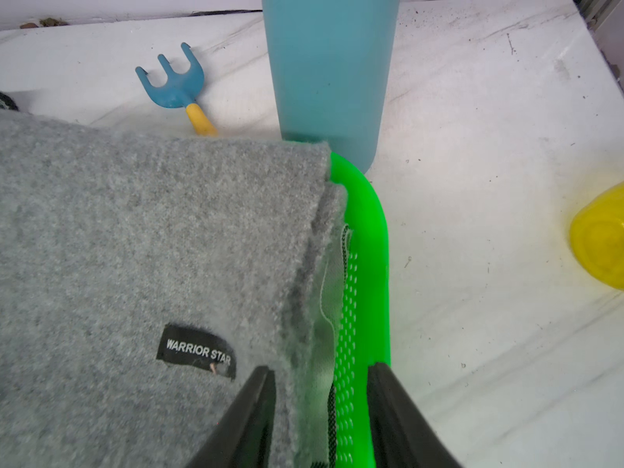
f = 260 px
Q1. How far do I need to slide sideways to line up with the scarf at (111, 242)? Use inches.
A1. 4.8 inches to the left

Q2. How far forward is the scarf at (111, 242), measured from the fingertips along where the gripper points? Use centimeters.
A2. 6.8 centimeters

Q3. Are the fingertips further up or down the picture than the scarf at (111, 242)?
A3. down

